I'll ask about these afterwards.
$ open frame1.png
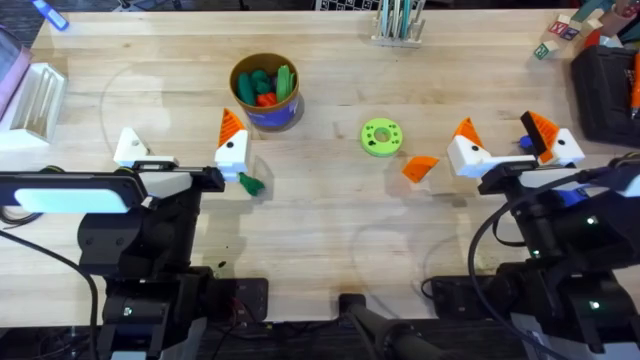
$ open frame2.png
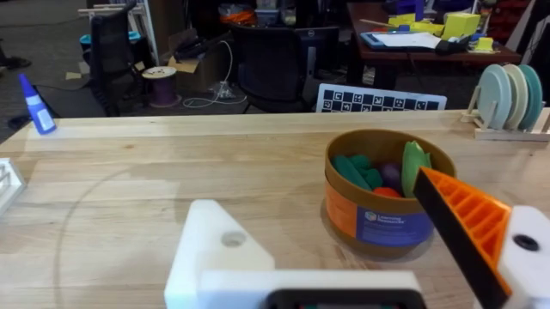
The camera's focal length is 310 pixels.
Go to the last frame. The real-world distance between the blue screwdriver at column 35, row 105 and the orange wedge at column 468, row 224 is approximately 697 millimeters.
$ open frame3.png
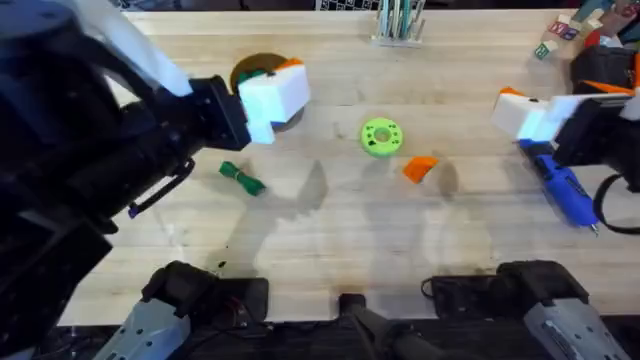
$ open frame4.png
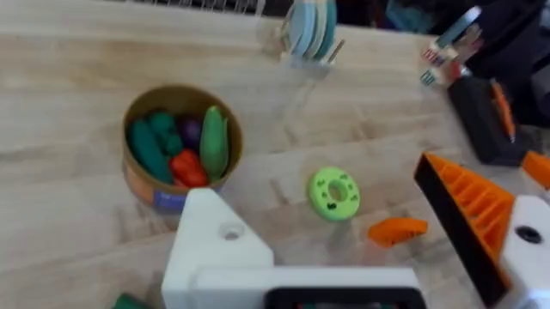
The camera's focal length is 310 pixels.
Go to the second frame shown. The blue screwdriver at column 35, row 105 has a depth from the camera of 578 millimeters.
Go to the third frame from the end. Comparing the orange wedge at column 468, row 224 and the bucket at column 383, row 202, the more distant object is the bucket.
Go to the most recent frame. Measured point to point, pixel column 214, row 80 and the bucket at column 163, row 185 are 295 millimeters apart.
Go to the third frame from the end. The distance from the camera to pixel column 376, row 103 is 1608 millimeters.
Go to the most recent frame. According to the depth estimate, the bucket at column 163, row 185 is 338 millimeters from the camera.
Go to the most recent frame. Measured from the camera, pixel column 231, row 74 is 602 millimeters away.
